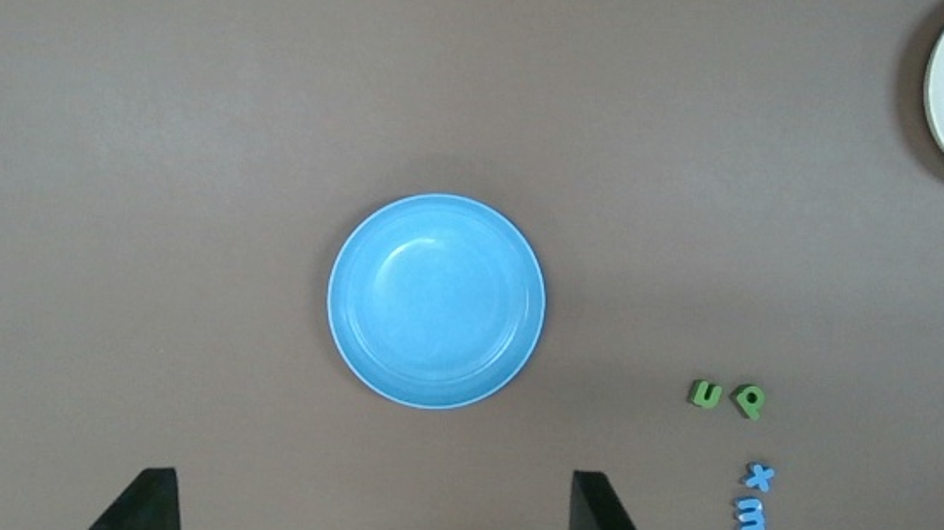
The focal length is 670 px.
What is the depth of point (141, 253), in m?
0.63
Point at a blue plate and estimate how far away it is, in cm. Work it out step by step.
Pixel: (436, 301)
Endpoints: (327, 301), (544, 301)
Size in pixels = 544 − 327 = 217 px
Real size ≈ 20.0 cm
Distance from the camera = focal length × real size / size in pixels = 670 × 20.0 / 217 = 61.8 cm
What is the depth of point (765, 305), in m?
0.65
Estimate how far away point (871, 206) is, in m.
0.64
